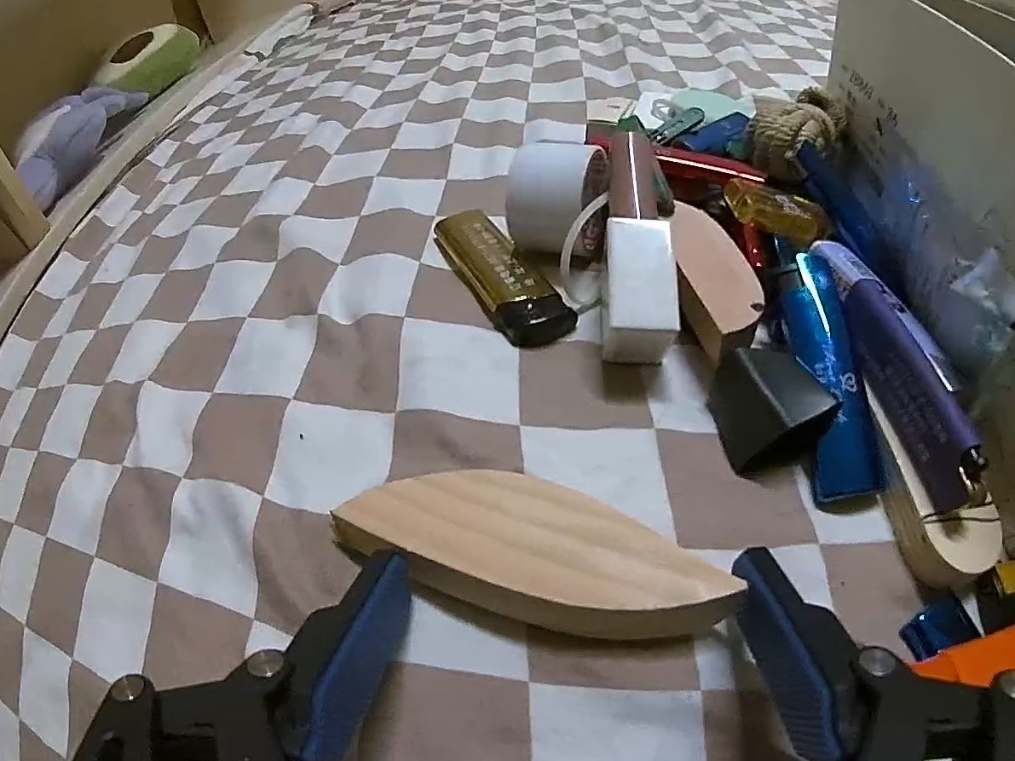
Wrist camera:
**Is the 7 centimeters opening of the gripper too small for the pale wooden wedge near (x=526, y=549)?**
Nope.

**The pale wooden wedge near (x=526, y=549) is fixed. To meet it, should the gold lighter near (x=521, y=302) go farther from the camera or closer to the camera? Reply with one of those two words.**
Closer.

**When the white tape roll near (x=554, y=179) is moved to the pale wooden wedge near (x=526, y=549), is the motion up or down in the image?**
Down.

